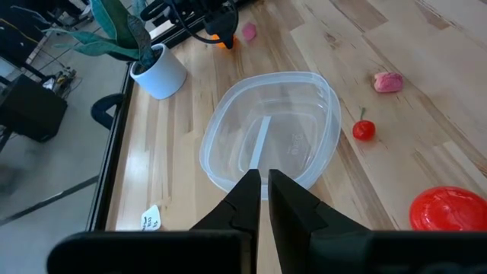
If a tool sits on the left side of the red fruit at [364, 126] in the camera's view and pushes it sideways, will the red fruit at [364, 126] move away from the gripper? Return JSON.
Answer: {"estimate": "yes"}
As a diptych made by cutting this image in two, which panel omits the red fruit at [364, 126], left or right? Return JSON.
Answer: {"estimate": "left"}
